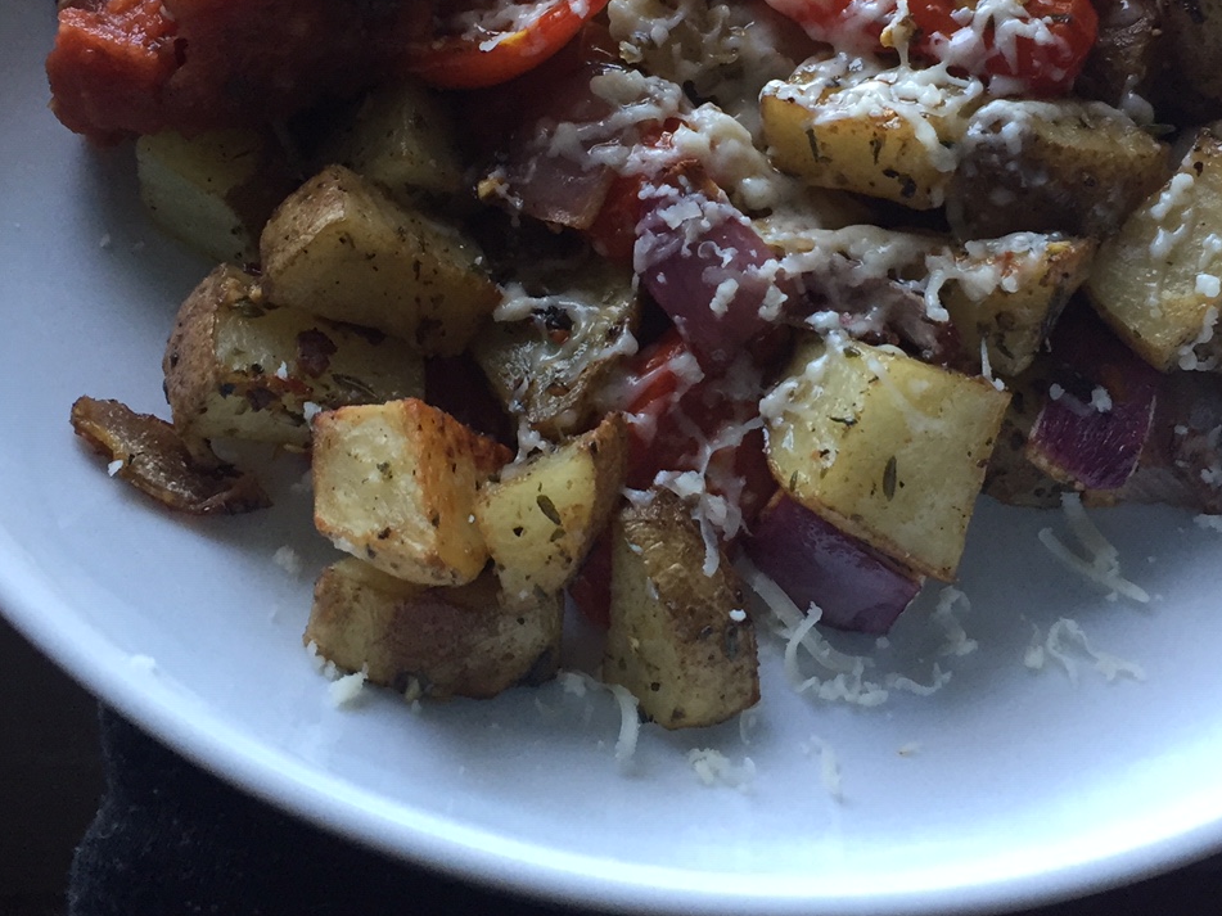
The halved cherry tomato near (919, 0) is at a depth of 28 cm.
